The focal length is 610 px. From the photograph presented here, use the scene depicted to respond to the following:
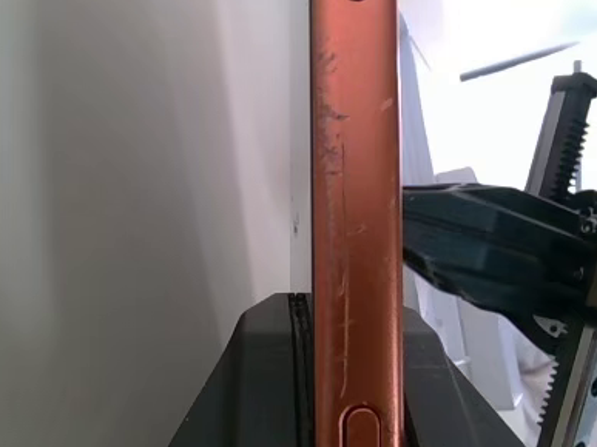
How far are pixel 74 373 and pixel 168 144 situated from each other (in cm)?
6.7

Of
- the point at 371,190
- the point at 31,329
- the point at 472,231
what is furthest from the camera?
the point at 472,231

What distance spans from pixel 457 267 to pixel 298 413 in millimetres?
91

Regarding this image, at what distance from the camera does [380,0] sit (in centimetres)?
6.6

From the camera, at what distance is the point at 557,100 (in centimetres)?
20.0

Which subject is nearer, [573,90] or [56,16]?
[56,16]

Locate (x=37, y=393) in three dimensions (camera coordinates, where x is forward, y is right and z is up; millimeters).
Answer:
(92, -41, -27)

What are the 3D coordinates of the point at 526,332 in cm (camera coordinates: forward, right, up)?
(17.5, 6.5, -3.1)

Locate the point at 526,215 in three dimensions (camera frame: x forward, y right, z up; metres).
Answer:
(0.156, 0.057, 0.002)

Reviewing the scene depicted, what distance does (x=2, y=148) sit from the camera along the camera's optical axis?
99 millimetres

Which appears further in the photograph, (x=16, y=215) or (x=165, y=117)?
(x=165, y=117)

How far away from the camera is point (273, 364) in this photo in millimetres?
71

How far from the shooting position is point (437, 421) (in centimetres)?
6.5

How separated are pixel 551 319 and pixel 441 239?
0.169ft

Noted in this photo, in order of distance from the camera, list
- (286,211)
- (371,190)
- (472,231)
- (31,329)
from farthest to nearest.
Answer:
(286,211) → (472,231) → (31,329) → (371,190)

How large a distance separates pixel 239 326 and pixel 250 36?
159 mm

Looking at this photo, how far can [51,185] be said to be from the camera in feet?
0.35

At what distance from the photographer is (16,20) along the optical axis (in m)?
0.11

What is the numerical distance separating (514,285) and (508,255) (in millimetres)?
11

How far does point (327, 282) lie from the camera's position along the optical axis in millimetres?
61

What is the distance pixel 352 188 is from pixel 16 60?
2.99 inches

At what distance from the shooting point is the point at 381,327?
2.41 inches

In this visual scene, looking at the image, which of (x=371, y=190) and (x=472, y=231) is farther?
(x=472, y=231)
